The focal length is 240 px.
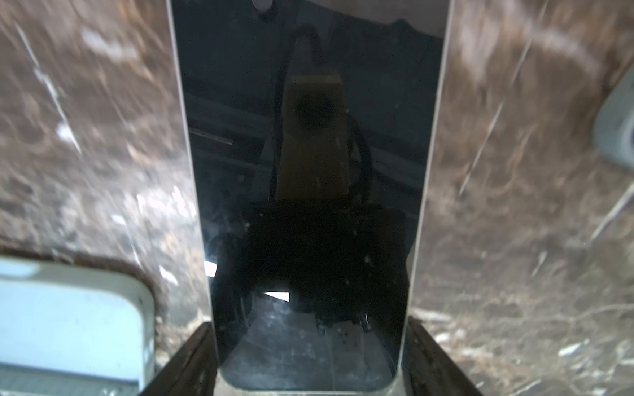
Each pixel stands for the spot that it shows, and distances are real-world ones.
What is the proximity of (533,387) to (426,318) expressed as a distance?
0.297 ft

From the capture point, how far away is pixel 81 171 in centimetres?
8.3

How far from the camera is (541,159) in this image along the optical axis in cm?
9.0

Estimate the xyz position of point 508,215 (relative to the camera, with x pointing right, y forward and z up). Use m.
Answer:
(0.076, 0.098, -0.007)

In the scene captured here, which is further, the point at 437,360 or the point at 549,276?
the point at 549,276

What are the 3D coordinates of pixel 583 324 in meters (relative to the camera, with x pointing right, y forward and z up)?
(0.133, 0.125, -0.059)

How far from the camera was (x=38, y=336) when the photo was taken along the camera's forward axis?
0.361 ft

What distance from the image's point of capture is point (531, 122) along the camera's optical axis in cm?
8.4

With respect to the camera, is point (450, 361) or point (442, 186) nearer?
point (450, 361)

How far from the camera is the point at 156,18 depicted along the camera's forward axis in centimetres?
6.7

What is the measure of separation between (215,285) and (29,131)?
7.8 cm

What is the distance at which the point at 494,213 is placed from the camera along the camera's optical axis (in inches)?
3.84

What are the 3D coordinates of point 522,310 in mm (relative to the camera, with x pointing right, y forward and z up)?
(98, 119, -51)

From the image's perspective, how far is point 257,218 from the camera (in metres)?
0.080

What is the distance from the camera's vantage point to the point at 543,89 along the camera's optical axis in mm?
80

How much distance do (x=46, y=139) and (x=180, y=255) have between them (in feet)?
0.187

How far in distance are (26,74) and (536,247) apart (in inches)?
7.56

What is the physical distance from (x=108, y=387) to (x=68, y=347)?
0.032 meters

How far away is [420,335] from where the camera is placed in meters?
0.083

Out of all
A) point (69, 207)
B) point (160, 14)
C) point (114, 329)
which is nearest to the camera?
point (160, 14)

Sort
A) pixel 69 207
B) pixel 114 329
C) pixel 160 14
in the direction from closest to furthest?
pixel 160 14 < pixel 69 207 < pixel 114 329

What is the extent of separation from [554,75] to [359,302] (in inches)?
3.75
